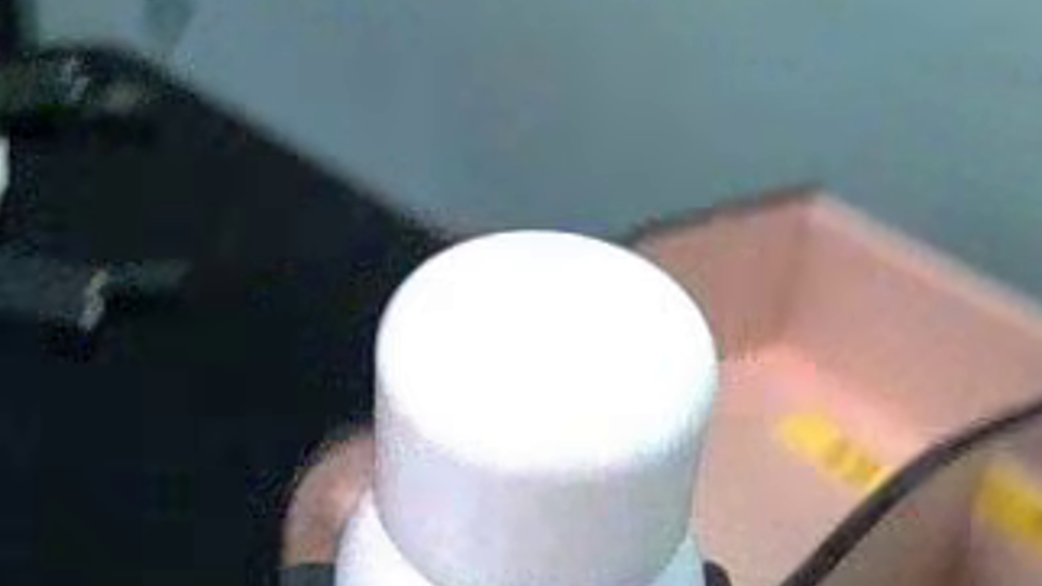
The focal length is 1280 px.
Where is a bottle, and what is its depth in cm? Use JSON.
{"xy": [522, 577], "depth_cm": 12.1}
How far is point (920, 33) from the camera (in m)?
0.443
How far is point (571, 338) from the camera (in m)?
0.123
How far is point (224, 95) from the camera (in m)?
0.831
